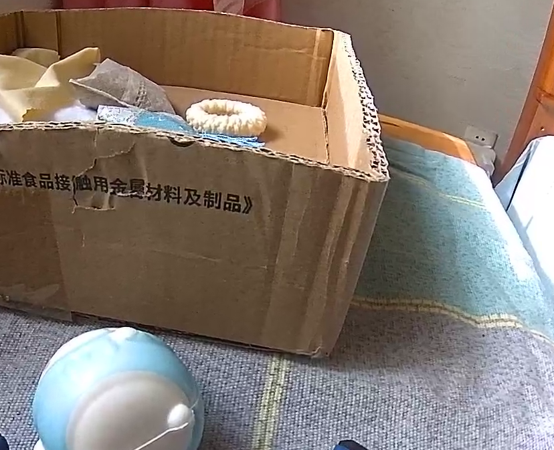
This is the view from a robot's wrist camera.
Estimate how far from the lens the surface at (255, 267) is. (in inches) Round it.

6 inches

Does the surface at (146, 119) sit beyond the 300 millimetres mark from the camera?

no

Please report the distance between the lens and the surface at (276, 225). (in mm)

143 millimetres

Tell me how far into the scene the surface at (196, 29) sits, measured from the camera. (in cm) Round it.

34 centimetres

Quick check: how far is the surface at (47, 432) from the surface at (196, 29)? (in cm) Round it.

31 centimetres

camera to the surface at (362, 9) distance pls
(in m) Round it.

1.07 metres

